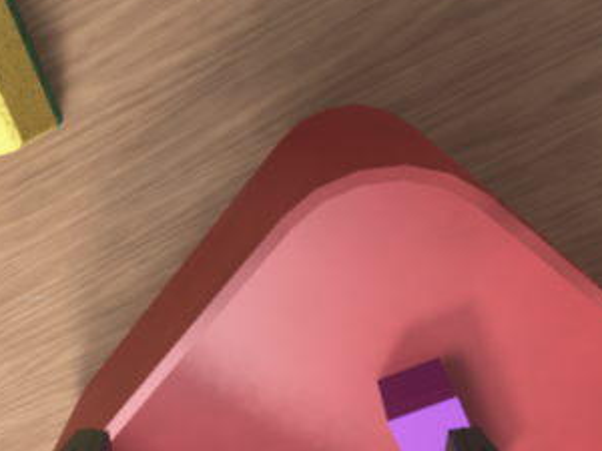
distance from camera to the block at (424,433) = 0.215 m
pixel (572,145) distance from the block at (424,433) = 0.121 m
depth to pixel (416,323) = 0.227 m
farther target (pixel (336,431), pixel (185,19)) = Pixel (336,431)
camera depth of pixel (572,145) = 0.205 m
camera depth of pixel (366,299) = 0.222 m
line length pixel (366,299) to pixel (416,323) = 0.024 m
